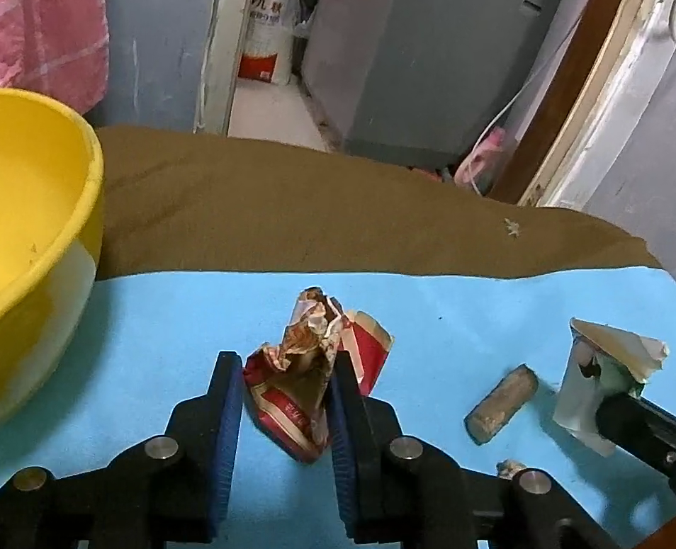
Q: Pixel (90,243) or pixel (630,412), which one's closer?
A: pixel (90,243)
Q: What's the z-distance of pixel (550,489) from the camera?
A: 6.7 centimeters
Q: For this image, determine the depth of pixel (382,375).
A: 15.3 centimeters
